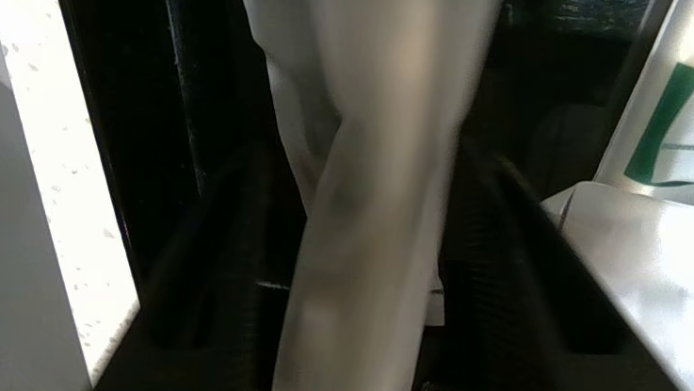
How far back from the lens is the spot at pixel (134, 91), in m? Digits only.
0.150
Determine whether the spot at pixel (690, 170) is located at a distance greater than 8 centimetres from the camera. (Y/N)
Y
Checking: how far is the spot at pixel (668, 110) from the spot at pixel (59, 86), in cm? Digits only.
17.3
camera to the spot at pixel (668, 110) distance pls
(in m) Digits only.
0.130
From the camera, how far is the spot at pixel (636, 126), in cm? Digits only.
13.6
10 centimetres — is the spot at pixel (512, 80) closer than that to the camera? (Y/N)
N
